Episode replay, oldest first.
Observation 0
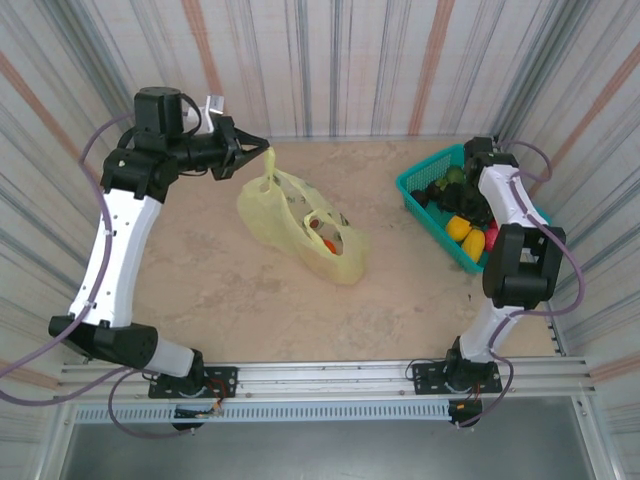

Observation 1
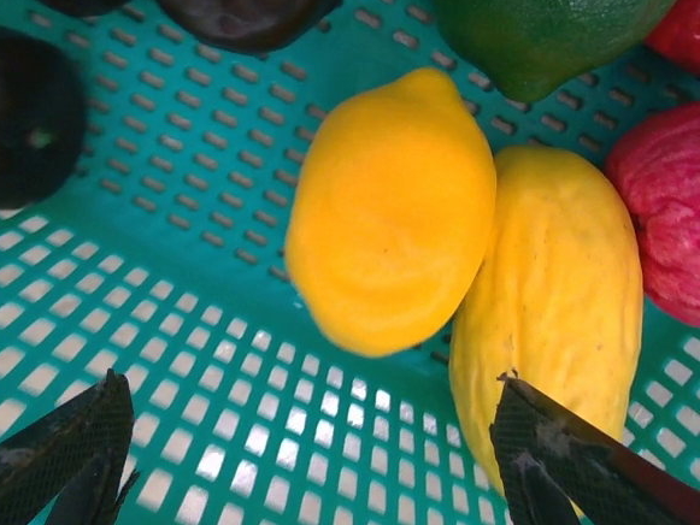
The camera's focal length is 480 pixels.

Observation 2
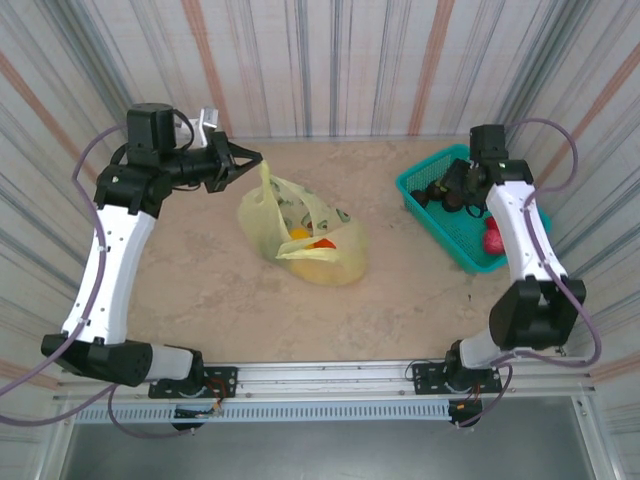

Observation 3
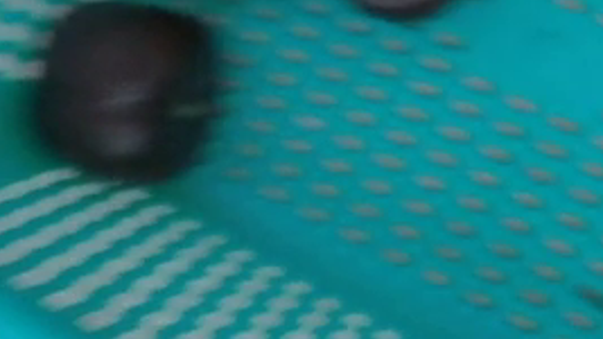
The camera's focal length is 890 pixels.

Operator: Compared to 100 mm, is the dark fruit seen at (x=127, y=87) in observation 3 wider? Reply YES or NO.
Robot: NO
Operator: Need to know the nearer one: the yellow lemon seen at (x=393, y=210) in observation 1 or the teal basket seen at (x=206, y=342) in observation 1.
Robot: The yellow lemon
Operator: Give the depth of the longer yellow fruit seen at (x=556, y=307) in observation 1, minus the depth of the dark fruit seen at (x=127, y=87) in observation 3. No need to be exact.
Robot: -131 mm
